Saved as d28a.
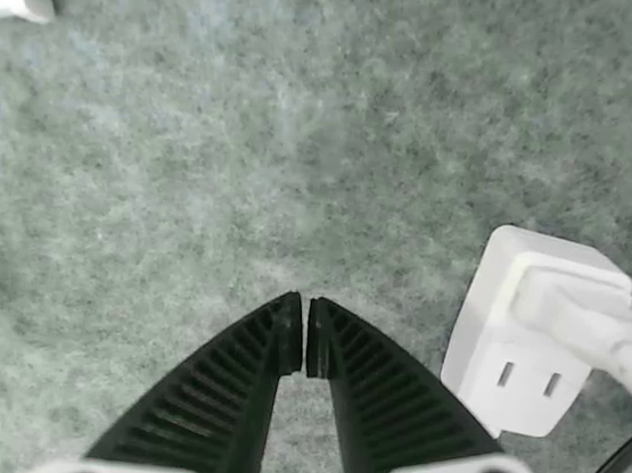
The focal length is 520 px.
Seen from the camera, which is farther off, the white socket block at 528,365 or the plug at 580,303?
The white socket block, by depth.

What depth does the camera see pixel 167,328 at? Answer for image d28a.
It's about 14.3 centimetres away.

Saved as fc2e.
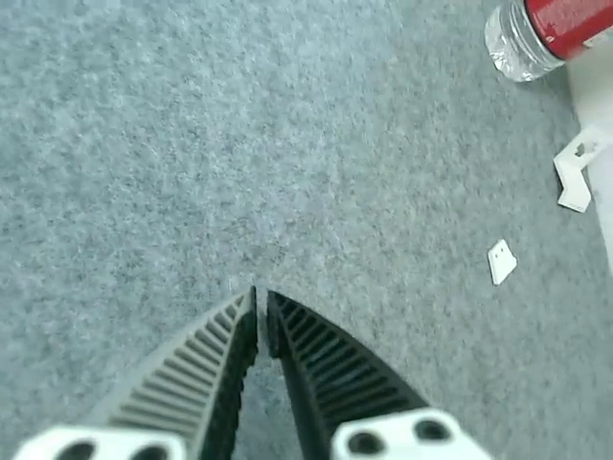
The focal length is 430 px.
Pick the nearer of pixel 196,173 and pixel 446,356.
Should be pixel 196,173.

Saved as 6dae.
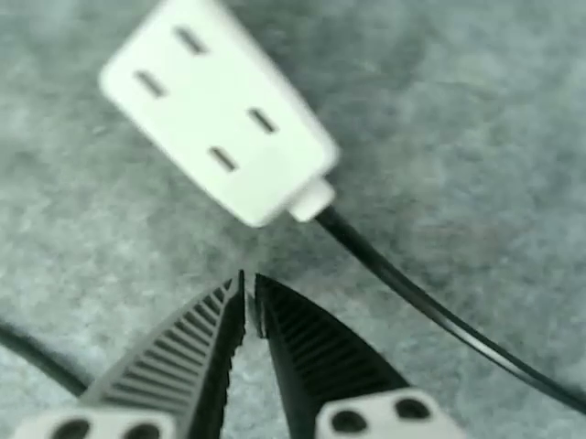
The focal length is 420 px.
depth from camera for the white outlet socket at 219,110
8.2 centimetres or so.

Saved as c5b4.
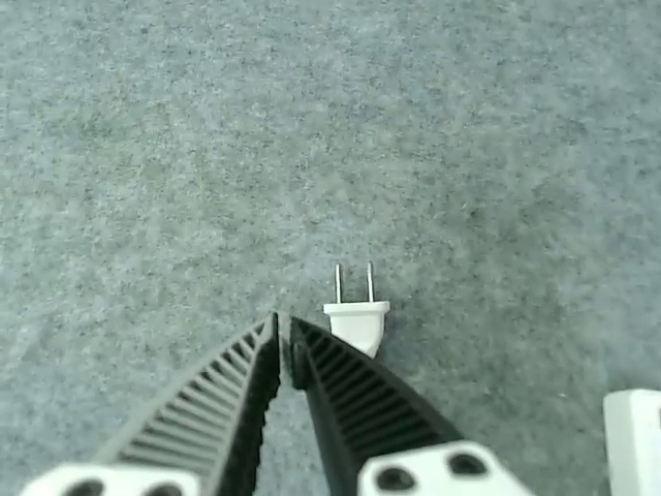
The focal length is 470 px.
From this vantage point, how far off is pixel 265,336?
Depth: 11.5 centimetres.

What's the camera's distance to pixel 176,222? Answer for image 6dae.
11.0 centimetres or so.

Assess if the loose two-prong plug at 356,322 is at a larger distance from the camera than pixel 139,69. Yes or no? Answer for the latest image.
no

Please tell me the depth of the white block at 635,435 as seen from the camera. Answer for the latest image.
Roughly 14.4 centimetres from the viewpoint.

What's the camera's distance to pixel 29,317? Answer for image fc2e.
Somewhere near 13.8 centimetres.

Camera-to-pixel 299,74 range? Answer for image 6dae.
Somewhere near 9.6 centimetres.

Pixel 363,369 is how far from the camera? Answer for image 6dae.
I'd estimate 8.6 centimetres.

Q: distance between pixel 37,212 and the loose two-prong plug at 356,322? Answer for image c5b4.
Around 13.7 centimetres.

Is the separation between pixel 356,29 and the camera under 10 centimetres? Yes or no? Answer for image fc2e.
no

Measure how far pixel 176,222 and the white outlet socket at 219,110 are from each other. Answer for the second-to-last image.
Roughly 3.9 centimetres.

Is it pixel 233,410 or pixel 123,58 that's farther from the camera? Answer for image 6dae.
The more distant is pixel 233,410.

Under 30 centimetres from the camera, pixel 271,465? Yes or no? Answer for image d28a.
yes

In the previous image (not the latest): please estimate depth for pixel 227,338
It's 9.8 centimetres away.

